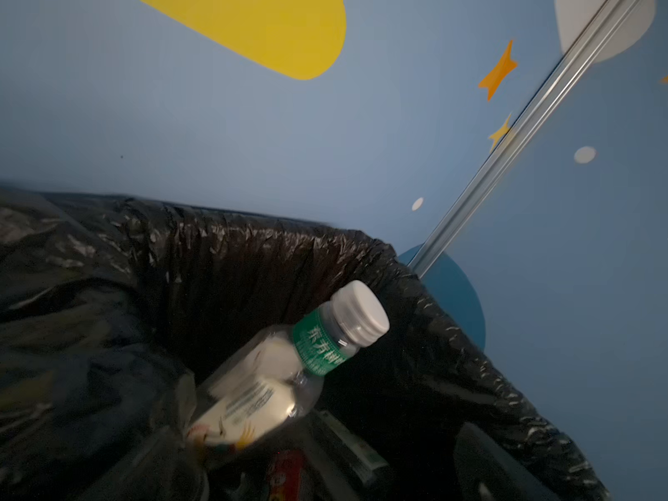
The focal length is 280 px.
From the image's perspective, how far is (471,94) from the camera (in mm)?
388

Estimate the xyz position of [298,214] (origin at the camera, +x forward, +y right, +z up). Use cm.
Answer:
(33.3, -4.4, 3.8)

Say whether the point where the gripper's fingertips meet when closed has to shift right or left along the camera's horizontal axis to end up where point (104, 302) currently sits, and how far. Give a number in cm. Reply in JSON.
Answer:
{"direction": "left", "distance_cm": 10.1}

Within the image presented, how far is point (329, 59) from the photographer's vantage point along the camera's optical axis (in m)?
0.235

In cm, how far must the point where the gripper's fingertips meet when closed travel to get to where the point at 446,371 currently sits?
20.6

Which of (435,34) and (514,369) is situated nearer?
(435,34)

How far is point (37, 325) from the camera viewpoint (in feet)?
0.321

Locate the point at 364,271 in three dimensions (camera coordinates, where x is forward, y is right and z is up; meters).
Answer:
(0.327, 0.034, -0.024)

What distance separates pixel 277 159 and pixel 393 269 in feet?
0.537

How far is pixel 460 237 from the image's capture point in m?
0.629

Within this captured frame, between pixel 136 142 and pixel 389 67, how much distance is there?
0.226 meters

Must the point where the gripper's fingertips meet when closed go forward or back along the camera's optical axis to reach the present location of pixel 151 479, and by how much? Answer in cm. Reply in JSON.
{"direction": "back", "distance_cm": 2.1}

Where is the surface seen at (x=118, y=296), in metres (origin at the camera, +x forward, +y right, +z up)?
(0.135, -0.111, -0.022)

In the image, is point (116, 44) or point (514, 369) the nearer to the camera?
point (116, 44)

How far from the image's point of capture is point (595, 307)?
0.502 meters

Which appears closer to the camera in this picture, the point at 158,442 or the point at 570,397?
the point at 158,442

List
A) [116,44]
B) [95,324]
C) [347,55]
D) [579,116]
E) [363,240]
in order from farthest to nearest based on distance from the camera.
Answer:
[579,116]
[363,240]
[347,55]
[116,44]
[95,324]

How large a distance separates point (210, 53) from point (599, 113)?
1.917 ft

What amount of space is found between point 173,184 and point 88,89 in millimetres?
73

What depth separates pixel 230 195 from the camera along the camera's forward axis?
10.11 inches

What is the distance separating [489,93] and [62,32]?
45.2 centimetres

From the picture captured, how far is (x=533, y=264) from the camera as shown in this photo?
55.3cm

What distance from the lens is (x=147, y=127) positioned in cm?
18.3

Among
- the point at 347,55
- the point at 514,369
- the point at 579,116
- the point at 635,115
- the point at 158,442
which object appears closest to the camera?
the point at 158,442

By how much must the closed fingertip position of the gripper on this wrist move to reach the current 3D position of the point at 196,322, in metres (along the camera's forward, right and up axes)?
(0.135, -0.109, 0.000)

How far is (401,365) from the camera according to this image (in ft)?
0.930

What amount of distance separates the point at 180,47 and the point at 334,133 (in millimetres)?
151
